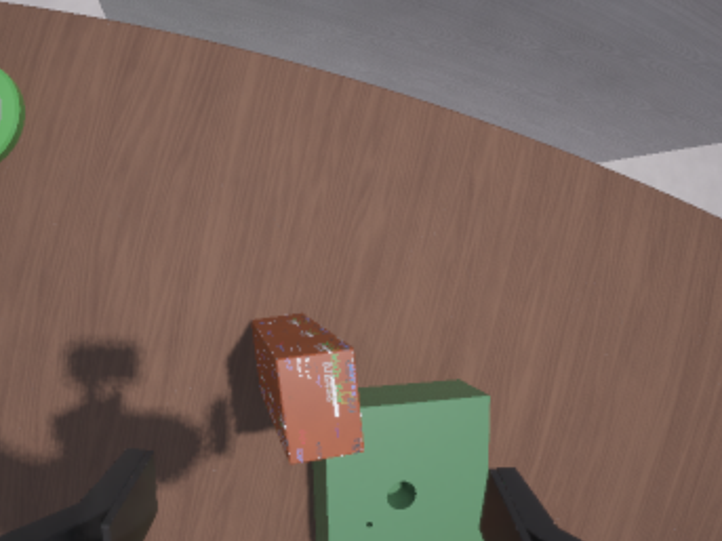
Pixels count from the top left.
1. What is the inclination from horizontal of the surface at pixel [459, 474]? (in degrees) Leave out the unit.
0
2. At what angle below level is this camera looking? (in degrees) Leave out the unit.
76
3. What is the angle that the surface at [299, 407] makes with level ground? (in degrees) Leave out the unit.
0
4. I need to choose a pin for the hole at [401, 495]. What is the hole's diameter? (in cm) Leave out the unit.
2.4
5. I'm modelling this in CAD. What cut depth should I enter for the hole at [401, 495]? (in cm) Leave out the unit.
3.5
